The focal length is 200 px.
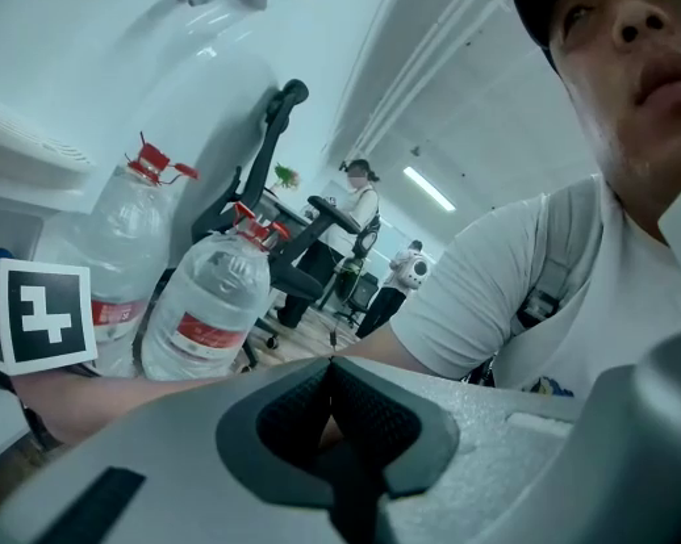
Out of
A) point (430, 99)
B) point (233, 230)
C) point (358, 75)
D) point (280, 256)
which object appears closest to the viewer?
point (233, 230)

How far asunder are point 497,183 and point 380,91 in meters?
2.530

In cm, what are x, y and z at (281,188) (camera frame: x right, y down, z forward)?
(-46.2, -65.8, 144.5)

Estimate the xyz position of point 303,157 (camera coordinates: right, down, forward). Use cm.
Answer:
(-42.3, -131.0, 201.9)

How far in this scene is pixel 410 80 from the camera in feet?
5.323

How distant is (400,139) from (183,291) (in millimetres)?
3794

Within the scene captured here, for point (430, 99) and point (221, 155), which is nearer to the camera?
point (221, 155)

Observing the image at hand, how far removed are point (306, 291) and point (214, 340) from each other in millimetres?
444

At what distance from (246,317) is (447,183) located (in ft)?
13.849

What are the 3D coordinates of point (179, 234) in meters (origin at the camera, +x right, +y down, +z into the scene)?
(-0.764, -0.166, 0.771)

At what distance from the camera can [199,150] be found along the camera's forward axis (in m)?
0.565

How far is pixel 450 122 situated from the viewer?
2.255 m

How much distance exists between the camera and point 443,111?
2.124 metres

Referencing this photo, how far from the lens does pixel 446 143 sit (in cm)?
265.8

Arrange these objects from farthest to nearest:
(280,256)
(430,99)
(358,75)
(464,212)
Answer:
(464,212) > (430,99) > (358,75) > (280,256)

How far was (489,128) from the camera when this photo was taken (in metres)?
1.972

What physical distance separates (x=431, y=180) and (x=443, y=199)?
44.3 cm

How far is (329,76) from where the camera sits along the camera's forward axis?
43.43 inches

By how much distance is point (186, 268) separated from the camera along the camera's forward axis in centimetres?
40.1

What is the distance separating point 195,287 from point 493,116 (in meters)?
3.411

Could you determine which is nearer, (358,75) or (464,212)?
(358,75)

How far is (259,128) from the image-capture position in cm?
85.0

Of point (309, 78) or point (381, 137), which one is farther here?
point (381, 137)
